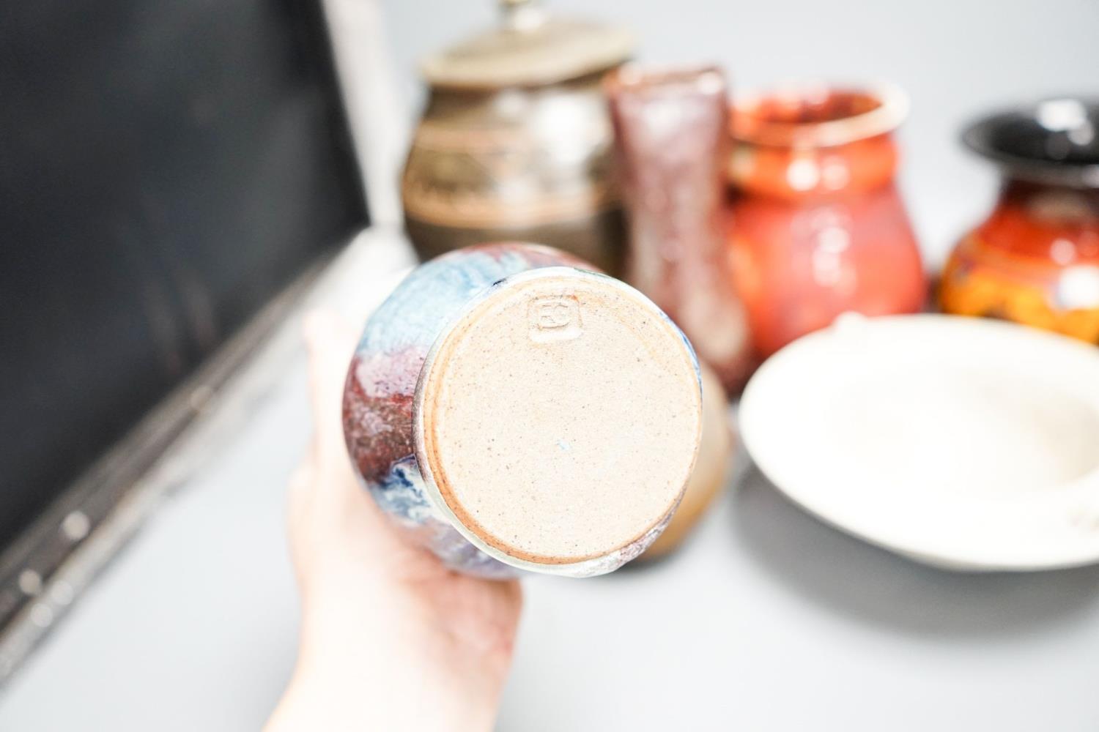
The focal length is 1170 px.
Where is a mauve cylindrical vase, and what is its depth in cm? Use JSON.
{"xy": [679, 204], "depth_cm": 59.4}
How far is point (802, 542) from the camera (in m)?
0.568
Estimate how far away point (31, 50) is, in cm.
57.2
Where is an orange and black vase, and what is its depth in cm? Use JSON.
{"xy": [819, 210], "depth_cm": 61.6}
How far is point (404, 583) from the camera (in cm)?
48.5
